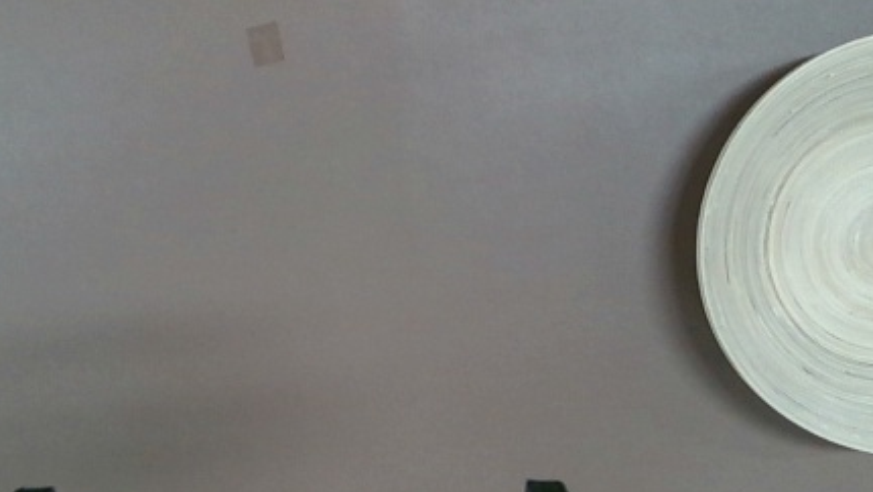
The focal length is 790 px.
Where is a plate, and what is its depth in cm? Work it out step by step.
Position in the image: (841, 253)
Endpoints: (842, 45), (842, 444)
Apparent size = 444 - 45 = 399 px
True size ≈ 27.9 cm
Distance from the camera = focal length * true size / apparent size = 790 * 27.9 / 399 = 55.2 cm
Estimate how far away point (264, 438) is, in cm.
60.2
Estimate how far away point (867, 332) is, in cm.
56.4
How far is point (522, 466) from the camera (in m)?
0.596
